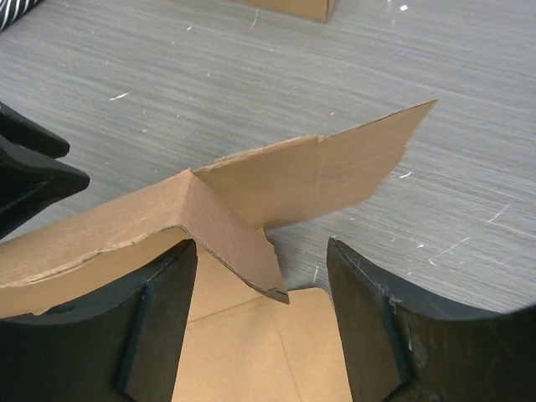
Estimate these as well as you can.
**Question:** For alignment with the cardboard at [254, 347], what lateral step should the arm take?
**Answer:** left 0.006 meters

**Question:** Looking down the gripper's axis, how far ahead of the tips is the cardboard at [254, 347]?
**Answer:** 0.012 meters

